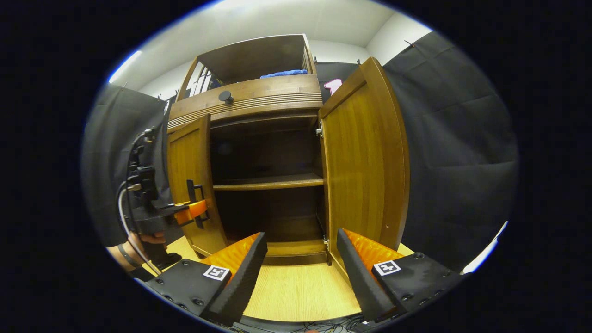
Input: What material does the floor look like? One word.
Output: Wood
Input: Estimate depth: the round knob at x=225, y=96.
Output: Around 13.8 in
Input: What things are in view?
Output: Wooden cabinet, open doors, round knob, blue item, grippers, dark sheets
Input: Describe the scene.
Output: A wooden cabinet stands with both of its doors open, showing a shelf inside. The gripper's two orange and black fingers point towards it, and another gripper is at the left door. Dark sheets hang on both sides, and something blue lies on top of the cabinet's drawer section.
